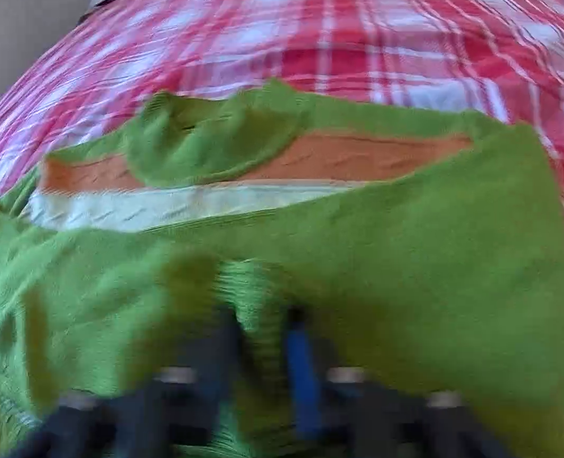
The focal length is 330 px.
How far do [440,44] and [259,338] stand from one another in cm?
27.9

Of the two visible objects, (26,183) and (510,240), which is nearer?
(510,240)

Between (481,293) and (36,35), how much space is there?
232.3 centimetres

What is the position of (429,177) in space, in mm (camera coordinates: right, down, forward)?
(70, -24, 141)

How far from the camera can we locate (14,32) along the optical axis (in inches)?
44.45

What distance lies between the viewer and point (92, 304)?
12.7 cm

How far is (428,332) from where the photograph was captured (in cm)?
10.1

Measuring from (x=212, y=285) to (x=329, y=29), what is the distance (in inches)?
10.88

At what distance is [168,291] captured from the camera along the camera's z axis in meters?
0.122

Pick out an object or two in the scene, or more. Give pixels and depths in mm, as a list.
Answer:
- ribbed sleeve cuff (254, 288): 105 mm

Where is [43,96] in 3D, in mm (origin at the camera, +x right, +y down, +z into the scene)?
(-411, -235, 417)

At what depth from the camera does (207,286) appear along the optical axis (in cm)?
12.7

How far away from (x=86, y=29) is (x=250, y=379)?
110.3 cm

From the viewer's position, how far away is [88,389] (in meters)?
0.105

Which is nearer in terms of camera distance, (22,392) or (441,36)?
(22,392)

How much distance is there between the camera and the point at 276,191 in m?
0.169

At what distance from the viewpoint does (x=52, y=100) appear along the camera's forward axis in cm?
37.8

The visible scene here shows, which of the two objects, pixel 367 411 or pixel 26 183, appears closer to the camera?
pixel 367 411
